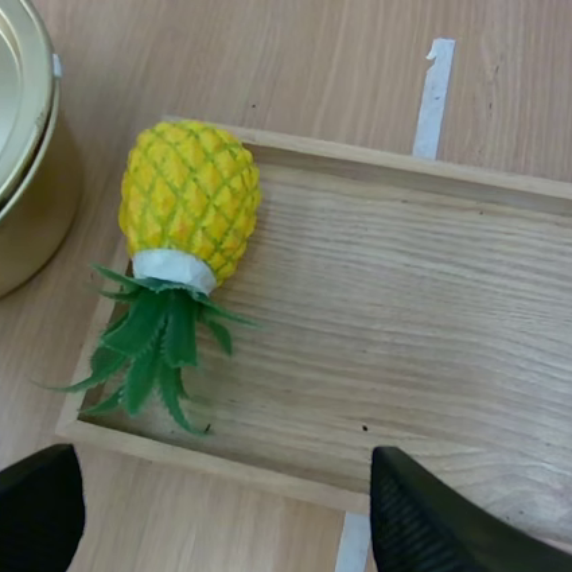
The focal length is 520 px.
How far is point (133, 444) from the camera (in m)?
0.22
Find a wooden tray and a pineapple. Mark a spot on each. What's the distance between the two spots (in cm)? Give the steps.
Wooden tray: pixel (501, 326), depth ~ 23.2 cm
Pineapple: pixel (190, 181), depth ~ 19.8 cm
Offset across the image ~ 14.4 cm
Depth offset = 23.2 - 19.8 = 3.4 cm
Distance = sqrt(offset across the image**2 + depth offset**2) = sqrt(14.4**2 + 3.4**2) = 14.8 cm
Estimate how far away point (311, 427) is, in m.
0.23
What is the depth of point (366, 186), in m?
0.25
